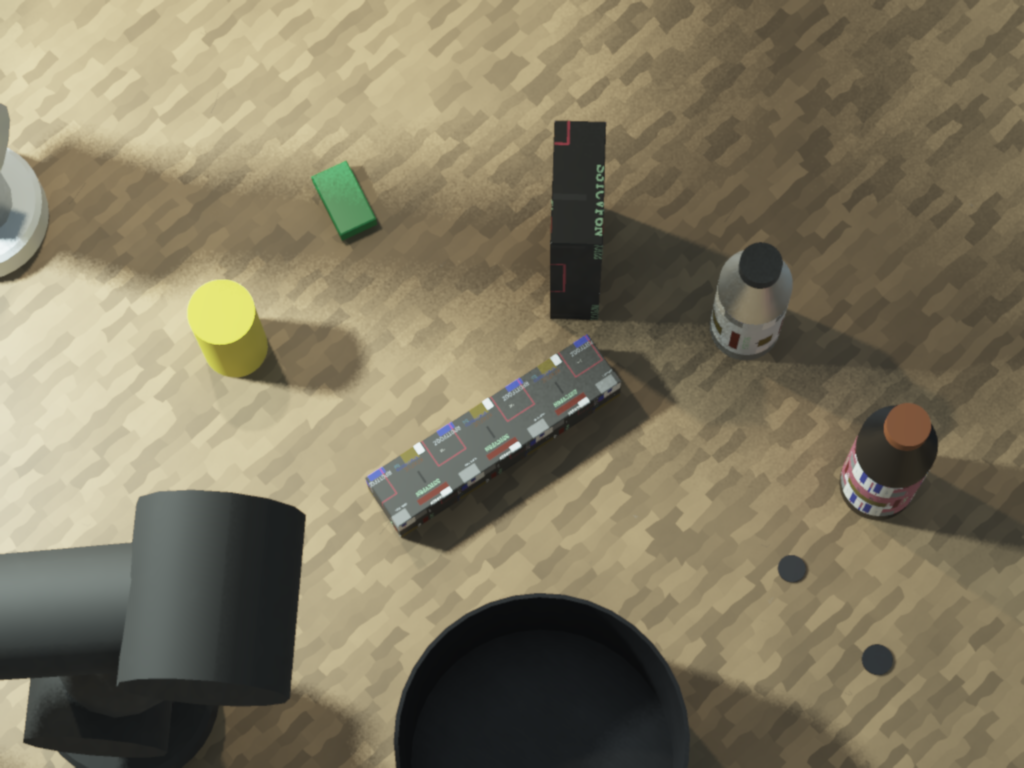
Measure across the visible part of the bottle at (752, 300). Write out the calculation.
Actual span ≈ 5.1 cm
Opposite edges: (716, 292), (786, 309)
Span in the image = √((786 − 716)² + (309 − 292)²) = 72 px
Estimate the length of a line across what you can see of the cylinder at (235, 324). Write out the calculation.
Actual span ≈ 4.7 cm
Opposite edges: (197, 340), (258, 316)
Span in the image = √((258 − 197)² + (340 − 316)²) = 66 px
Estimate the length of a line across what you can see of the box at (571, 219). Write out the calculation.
Actual span ≈ 3.6 cm
Opposite edges: (551, 219), (603, 221)
Span in the image = √((603 − 551)² + (221 − 219)²) = 52 px
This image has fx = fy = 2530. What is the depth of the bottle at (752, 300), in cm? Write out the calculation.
Distance = focal length × actual span / span in the image = 2530 × 5.1 / 72 = 179.2 cm
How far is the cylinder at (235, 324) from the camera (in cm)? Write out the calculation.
Distance = focal length × actual span / span in the image = 2530 × 4.7 / 66 = 180.2 cm
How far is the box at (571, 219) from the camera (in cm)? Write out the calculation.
Distance = focal length × actual span / span in the image = 2530 × 3.6 / 52 = 175.2 cm
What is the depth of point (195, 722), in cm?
179.2
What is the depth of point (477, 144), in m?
1.944
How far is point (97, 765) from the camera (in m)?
1.785
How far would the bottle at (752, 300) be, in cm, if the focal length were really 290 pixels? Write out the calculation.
Distance = focal length × actual span / span in the image = 290 × 5.1 / 72 = 20.5 cm
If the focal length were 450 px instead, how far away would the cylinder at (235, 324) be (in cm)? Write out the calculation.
Distance = focal length × actual span / span in the image = 450 × 4.7 / 66 = 32.0 cm
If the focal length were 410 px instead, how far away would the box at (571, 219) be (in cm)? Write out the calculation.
Distance = focal length × actual span / span in the image = 410 × 3.6 / 52 = 28.4 cm
